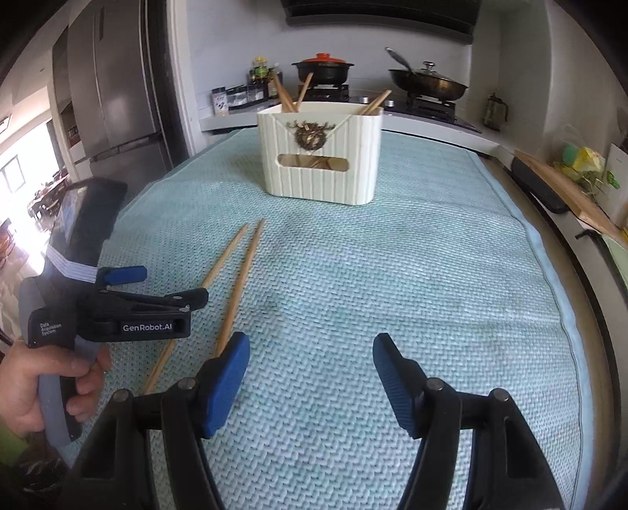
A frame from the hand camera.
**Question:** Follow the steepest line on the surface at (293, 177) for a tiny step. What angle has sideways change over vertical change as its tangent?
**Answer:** 1 deg

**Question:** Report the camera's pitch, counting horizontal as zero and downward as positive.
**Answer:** 43 deg

